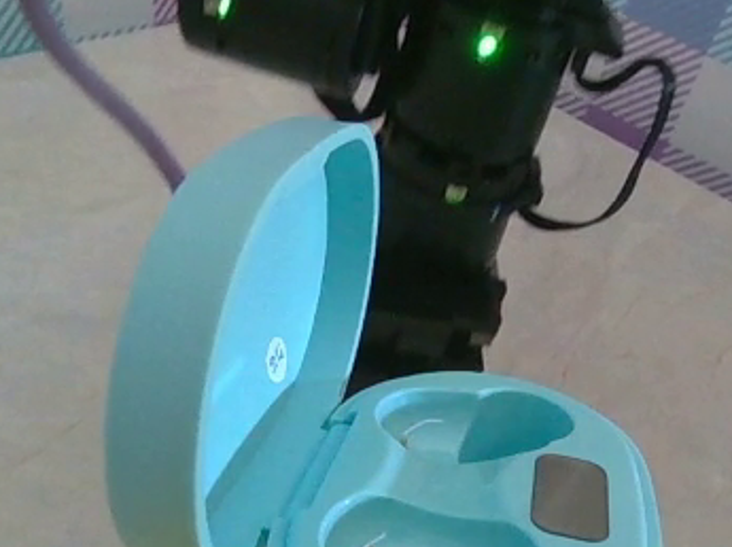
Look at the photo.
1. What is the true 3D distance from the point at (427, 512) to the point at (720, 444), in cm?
Close to 41.2 cm.
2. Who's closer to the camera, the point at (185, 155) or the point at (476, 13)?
The point at (476, 13) is closer to the camera.
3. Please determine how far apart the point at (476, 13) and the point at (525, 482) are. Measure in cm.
Best guess: 20.1 cm.
